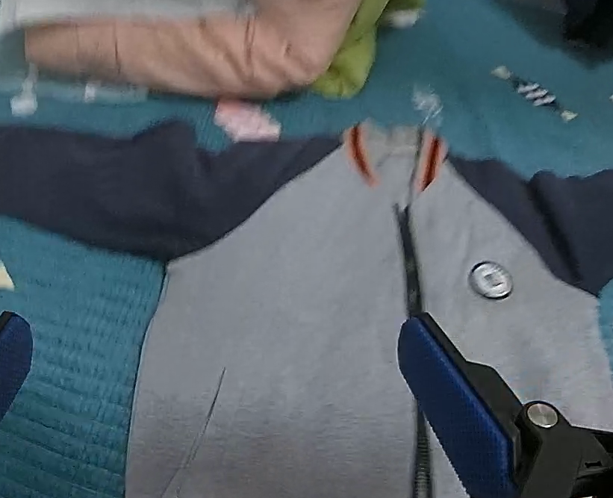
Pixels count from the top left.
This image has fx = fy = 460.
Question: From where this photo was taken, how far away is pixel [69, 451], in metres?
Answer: 0.301 m.

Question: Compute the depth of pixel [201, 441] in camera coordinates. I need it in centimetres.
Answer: 32.3 cm.

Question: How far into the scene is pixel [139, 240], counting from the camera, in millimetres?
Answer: 426 mm.

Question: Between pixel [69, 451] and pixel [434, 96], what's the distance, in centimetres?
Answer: 65.2 cm.

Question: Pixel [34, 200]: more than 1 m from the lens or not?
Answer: No.

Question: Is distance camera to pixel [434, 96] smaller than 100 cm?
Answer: Yes.

